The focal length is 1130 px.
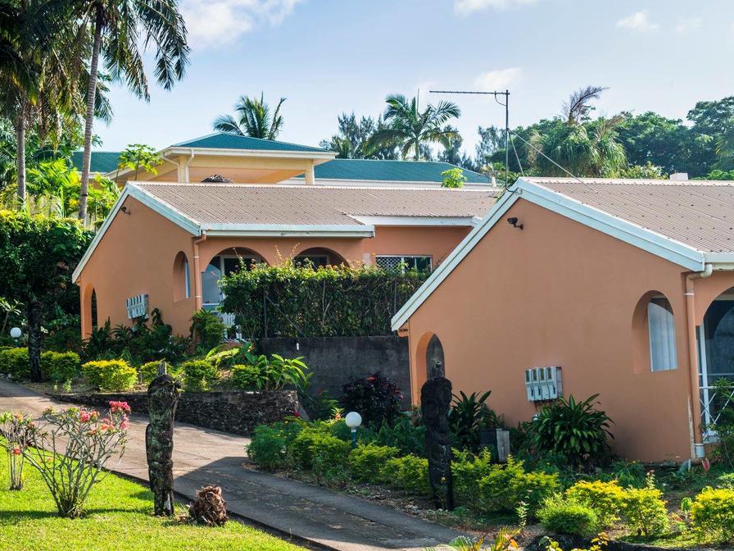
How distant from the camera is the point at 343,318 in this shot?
23.2m

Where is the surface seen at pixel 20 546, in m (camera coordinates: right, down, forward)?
(-3.02, 2.36, 9.84)

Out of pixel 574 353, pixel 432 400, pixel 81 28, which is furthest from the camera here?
pixel 81 28

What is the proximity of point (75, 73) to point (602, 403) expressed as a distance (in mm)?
22403

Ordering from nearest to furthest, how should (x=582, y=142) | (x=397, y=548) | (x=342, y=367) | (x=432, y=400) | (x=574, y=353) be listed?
(x=397, y=548) < (x=432, y=400) < (x=574, y=353) < (x=342, y=367) < (x=582, y=142)

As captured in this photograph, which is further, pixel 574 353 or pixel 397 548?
pixel 574 353

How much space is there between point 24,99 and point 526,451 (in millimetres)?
23126

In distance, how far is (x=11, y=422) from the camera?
12.8 m

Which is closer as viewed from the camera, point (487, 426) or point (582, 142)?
point (487, 426)

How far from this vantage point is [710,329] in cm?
1586

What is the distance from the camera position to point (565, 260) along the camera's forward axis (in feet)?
53.1

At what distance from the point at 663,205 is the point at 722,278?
2859 millimetres

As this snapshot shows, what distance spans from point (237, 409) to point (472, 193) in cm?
1278

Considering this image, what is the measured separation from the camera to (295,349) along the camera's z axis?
22.4 metres

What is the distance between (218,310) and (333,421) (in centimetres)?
566

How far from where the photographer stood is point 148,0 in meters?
32.3

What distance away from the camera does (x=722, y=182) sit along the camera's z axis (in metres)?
18.8

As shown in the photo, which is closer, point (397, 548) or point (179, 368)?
point (397, 548)

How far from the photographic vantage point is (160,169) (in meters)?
40.7

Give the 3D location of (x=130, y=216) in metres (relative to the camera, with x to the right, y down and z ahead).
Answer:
(-5.82, -1.44, 27.91)

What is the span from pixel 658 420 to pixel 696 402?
2.31 ft

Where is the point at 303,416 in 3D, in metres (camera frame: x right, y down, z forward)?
(-1.15, 2.55, 20.51)

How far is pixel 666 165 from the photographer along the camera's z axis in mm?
61206
